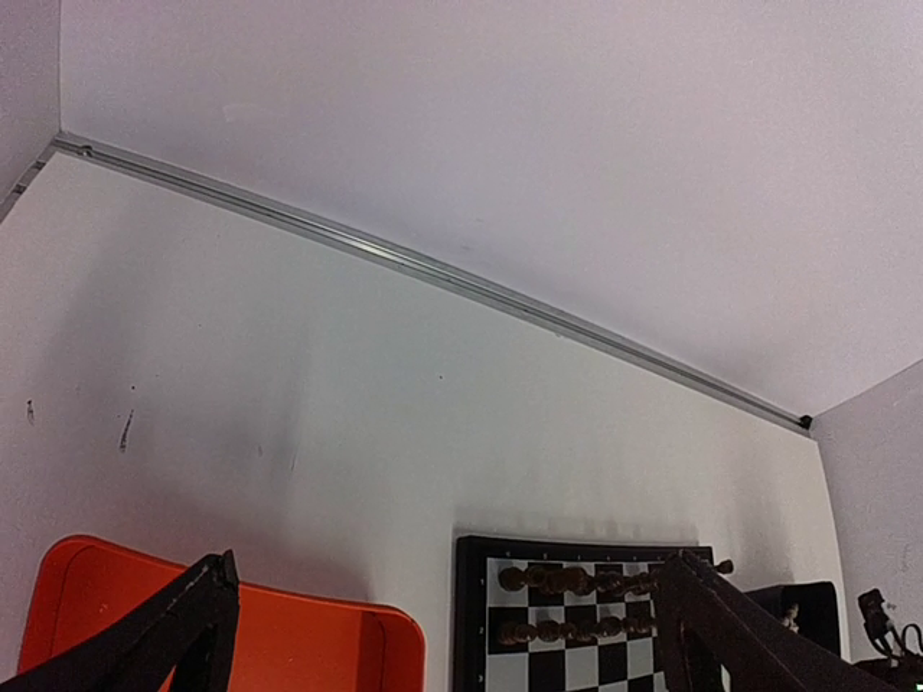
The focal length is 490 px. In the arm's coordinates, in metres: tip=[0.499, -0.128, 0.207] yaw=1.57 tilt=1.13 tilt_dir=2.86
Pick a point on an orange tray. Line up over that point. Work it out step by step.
Orange tray: pixel (299, 642)
Where the gripper would land: (268, 609)
Error right in the image ≈ 0.018 m
Error up in the image ≈ -0.017 m
Image right, in the arm's axes = (cos(yaw), sin(yaw)) = (cos(1.57), sin(1.57)) = (0.001, 1.000)
Image up, in the arm's axes = (-sin(yaw), cos(yaw)) = (-1.000, 0.001)
Move = error right × image right + error up × image up = 0.018 × (0.001, 1.000) + (-0.017) × (-1.000, 0.001) = (0.017, 0.018) m
Target = tip + move = (0.499, -0.128) + (0.017, 0.018) = (0.516, -0.110) m
Length of the move = √(0.017² + 0.018²) = 0.025 m
Lined up before moving (within 0.02 m)? 0.025 ≥ 0.02, so no
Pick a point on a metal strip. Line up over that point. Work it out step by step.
Metal strip: pixel (299, 222)
Where the gripper would land: (268, 609)
Error right in the image ≈ -0.027 m (measured parallel to the ground, though from here the point appears right of the landing spot)
Error up in the image ≈ 0.293 m
Image right, in the arm's axes = (cos(yaw), sin(yaw)) = (cos(1.57), sin(1.57)) = (0.001, 1.000)
Image up, in the arm's axes = (-sin(yaw), cos(yaw)) = (-1.000, 0.001)
Move = error right × image right + error up × image up = -0.027 × (0.001, 1.000) + 0.293 × (-1.000, 0.001) = (-0.293, -0.027) m
Target = tip + move = (0.499, -0.128) + (-0.293, -0.027) = (0.206, -0.155) m
Length of the move = √((-0.293)² + (-0.027)²) = 0.294 m
Lined up before moving (within 0.02 m)? 0.294 ≥ 0.02, so no
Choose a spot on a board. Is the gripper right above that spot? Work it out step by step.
Board: pixel (613, 663)
Where the gripper would land: (268, 609)
Error right in the image ≈ 0.243 m
Error up in the image ≈ -0.038 m
Image right, in the arm's axes = (cos(yaw), sin(yaw)) = (cos(1.57), sin(1.57)) = (0.001, 1.000)
Image up, in the arm's axes = (-sin(yaw), cos(yaw)) = (-1.000, 0.001)
Move = error right × image right + error up × image up = 0.243 × (0.001, 1.000) + (-0.038) × (-1.000, 0.001) = (0.038, 0.243) m
Target = tip + move = (0.499, -0.128) + (0.038, 0.243) = (0.537, 0.115) m
Length of the move = √(0.038² + 0.243²) = 0.246 m
Lined up (within 0.02 m)? 0.246 ≥ 0.02, so no
